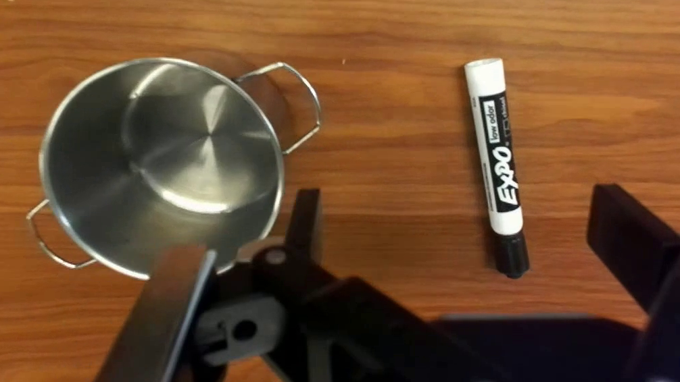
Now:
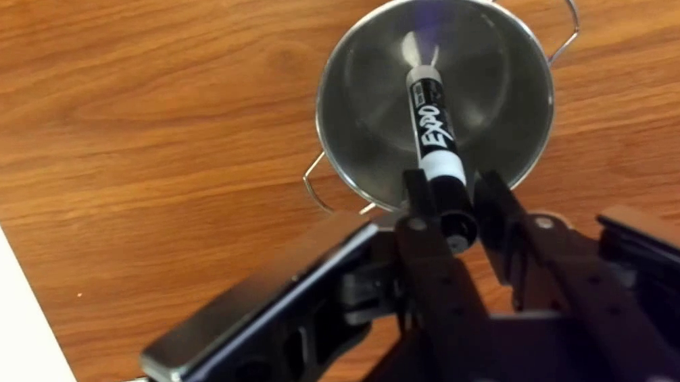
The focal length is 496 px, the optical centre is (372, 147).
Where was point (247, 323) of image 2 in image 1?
on the gripper
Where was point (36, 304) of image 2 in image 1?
out of view
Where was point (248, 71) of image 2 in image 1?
[25, 89]
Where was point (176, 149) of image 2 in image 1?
out of view
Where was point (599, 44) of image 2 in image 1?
[378, 136]
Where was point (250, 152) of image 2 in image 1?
[14, 173]
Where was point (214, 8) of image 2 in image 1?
out of view
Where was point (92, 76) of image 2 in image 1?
out of view
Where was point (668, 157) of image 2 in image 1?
[431, 252]
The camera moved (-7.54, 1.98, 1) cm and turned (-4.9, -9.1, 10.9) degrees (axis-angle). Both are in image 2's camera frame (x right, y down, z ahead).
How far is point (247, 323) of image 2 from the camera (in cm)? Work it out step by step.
Same point in image 1: it moves with the camera, so can't triangulate
Depth by eye: about 9.0 cm
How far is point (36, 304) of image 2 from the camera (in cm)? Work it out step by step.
Same point in image 1: out of view, so can't triangulate
Depth by eye: about 34.3 cm
